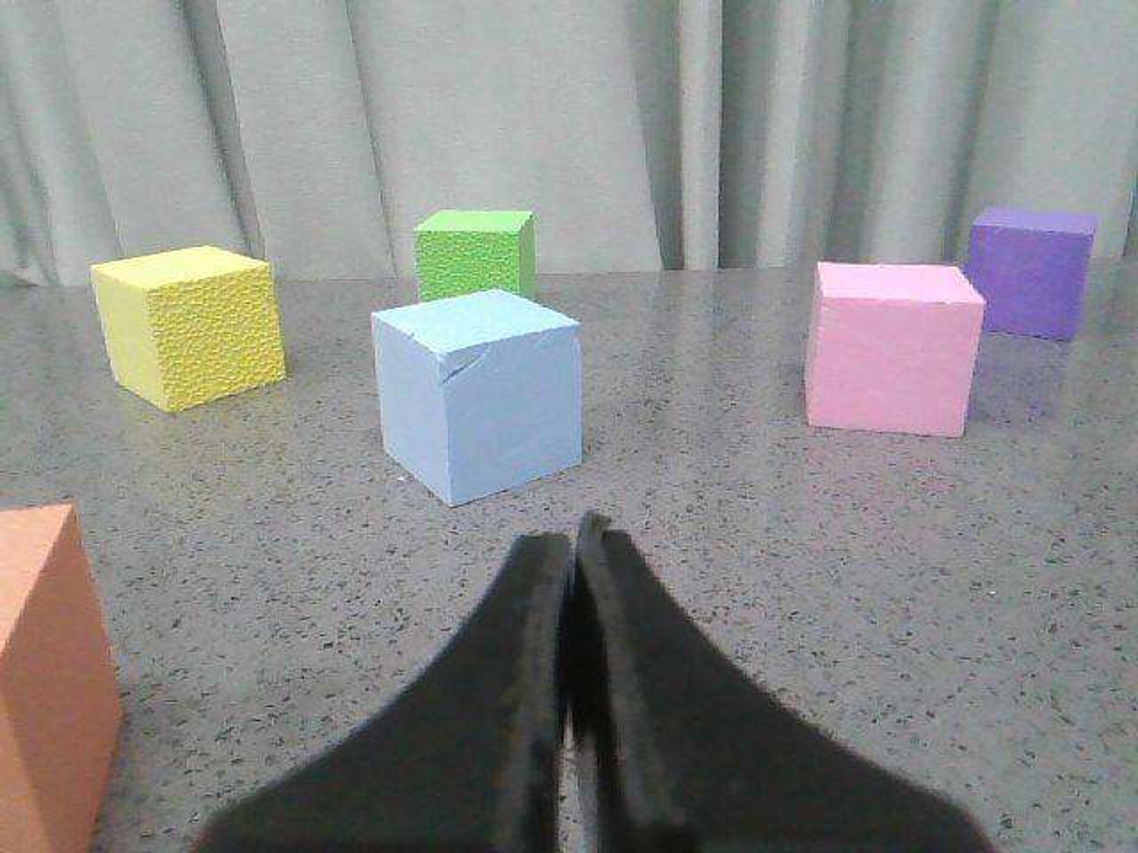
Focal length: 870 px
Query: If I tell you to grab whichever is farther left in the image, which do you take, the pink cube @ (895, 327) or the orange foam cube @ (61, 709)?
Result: the orange foam cube
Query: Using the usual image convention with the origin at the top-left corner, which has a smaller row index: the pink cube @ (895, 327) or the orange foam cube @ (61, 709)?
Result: the pink cube
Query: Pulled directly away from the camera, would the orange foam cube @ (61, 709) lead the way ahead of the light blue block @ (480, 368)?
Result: no
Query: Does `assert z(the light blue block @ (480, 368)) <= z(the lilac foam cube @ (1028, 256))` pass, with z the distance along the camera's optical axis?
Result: yes
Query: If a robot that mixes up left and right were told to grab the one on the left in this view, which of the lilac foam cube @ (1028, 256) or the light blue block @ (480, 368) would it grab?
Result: the lilac foam cube
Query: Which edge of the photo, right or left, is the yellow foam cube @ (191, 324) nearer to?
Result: left
